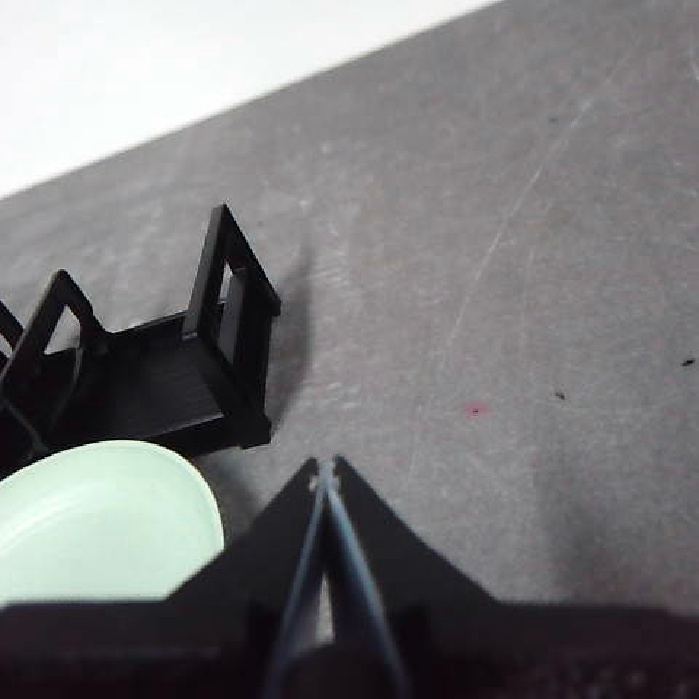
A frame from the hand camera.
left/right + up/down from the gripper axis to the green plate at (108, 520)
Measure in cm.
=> left 10.9cm, down 12.9cm
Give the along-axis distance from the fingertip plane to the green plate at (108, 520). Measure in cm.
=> 16.3cm
